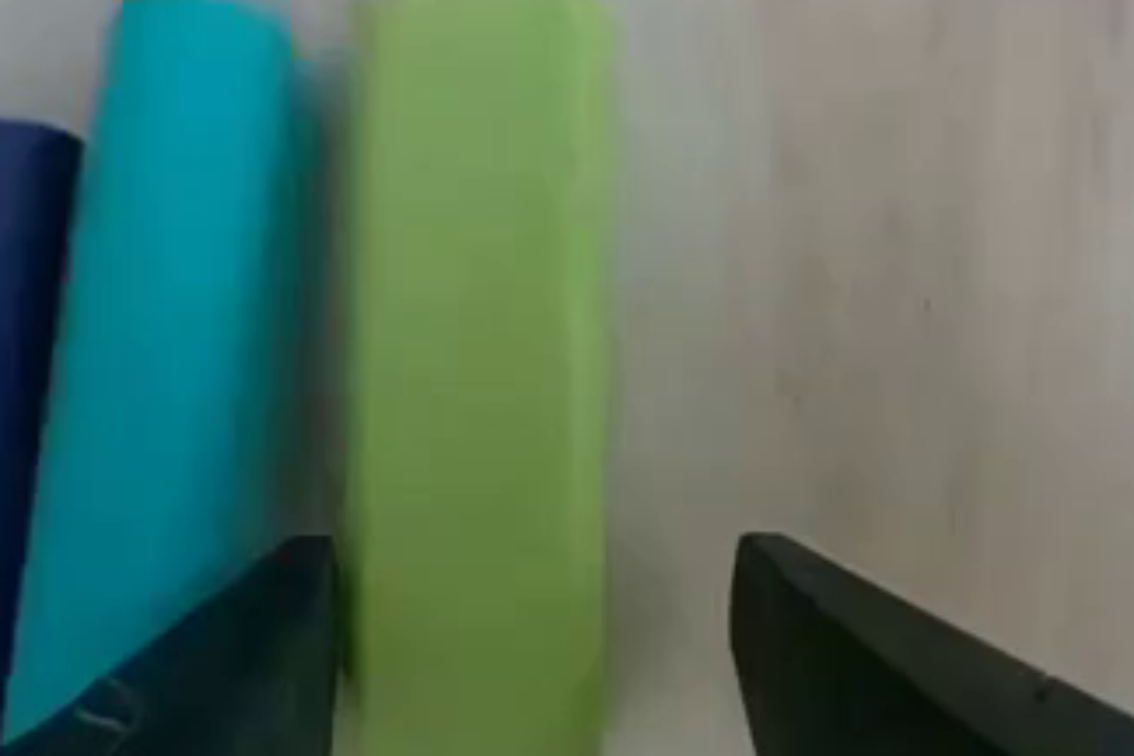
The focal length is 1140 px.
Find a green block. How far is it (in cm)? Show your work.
Position in the image: (484, 57)
Edges: (352, 392), (608, 395)
Span in the image = sqrt((608 - 352)**2 + (395 - 392)**2) = 256 px
True span ~ 2.3 cm
Depth = focal length * true span / span in the image = 1140 * 2.3 / 256 = 10.2 cm
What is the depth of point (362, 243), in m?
0.10
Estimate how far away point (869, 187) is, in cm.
11.6
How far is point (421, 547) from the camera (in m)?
0.10
